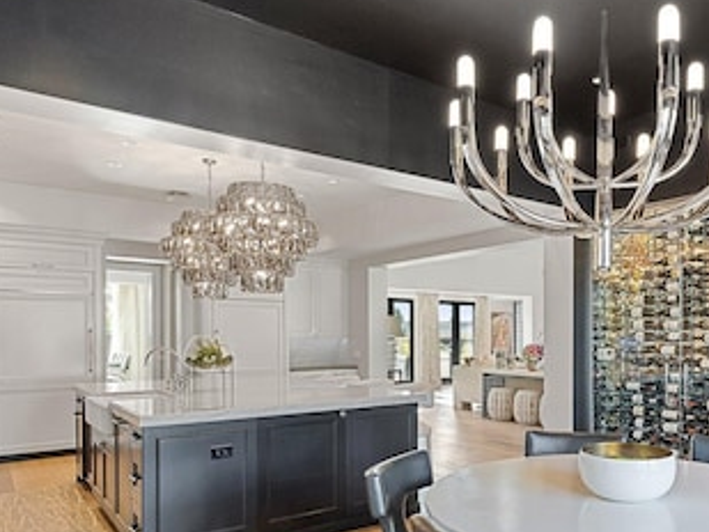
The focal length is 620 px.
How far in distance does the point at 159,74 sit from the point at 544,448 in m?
2.34

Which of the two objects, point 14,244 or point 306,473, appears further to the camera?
point 14,244

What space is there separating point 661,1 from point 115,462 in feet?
12.8

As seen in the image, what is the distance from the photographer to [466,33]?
120 inches

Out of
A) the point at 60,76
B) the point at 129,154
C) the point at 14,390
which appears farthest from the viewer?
the point at 14,390

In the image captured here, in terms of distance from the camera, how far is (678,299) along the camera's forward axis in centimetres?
374

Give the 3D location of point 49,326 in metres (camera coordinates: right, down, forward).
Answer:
(-2.91, 0.68, 7.14)

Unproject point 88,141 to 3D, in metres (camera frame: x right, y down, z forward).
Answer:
(-1.89, -0.89, 5.50)

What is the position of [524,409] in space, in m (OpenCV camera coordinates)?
(2.33, 1.96, 8.11)

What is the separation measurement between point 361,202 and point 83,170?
257 cm

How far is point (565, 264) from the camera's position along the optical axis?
14.8 ft

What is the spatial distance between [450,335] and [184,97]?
10.5 m

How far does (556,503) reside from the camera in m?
1.77

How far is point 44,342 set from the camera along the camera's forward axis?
23.3 ft

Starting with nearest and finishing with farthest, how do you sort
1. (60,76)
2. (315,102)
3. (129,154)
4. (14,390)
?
(60,76), (315,102), (129,154), (14,390)

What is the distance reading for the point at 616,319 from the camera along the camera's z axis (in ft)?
13.7

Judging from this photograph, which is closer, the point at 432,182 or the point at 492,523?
the point at 492,523

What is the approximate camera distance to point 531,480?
209 centimetres

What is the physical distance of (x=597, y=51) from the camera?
3.08 m

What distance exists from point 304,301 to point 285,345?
77 centimetres

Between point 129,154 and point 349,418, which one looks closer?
point 349,418

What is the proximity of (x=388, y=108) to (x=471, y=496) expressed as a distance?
2.29 metres

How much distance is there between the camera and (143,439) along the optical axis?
3502mm
